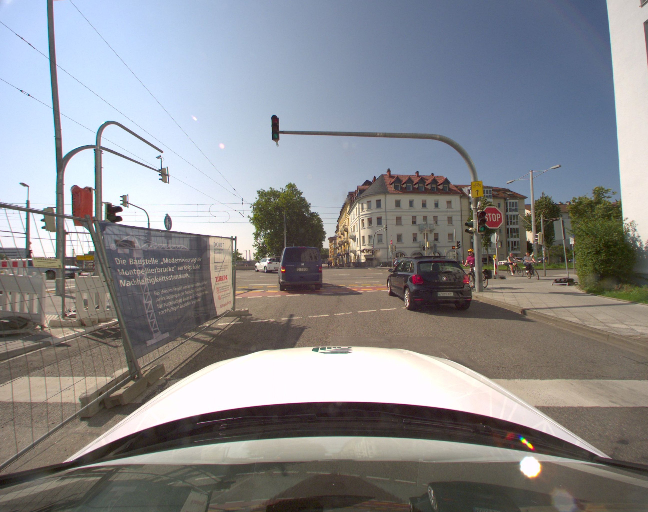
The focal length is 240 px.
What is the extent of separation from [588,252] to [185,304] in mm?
12657

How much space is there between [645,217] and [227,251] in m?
13.1

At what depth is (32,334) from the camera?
14.8 feet

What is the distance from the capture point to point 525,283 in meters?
12.5

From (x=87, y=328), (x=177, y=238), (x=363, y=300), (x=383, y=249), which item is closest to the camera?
(x=177, y=238)

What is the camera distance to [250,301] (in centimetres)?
777

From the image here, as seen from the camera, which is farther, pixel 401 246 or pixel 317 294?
pixel 401 246

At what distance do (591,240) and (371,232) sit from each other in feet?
131

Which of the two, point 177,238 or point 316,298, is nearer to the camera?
point 177,238

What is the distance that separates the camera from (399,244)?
157ft

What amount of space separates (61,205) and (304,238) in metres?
36.4

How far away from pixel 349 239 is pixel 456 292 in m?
61.5

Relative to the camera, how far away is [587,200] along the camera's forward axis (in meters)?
17.6

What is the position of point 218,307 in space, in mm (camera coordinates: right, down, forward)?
(-2420, 1143, 5330)

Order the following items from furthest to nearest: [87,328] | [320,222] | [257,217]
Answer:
[320,222], [257,217], [87,328]

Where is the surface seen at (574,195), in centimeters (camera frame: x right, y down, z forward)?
(1858, -438, 1828)

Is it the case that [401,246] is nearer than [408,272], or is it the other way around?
[408,272]

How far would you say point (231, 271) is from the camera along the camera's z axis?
20.2ft

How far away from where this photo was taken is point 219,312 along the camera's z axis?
524 centimetres

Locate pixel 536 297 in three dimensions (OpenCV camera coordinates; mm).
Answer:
(6502, 1332, 7577)

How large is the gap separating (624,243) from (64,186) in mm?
19712

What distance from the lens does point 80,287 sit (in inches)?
202

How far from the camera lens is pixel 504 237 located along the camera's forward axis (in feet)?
169
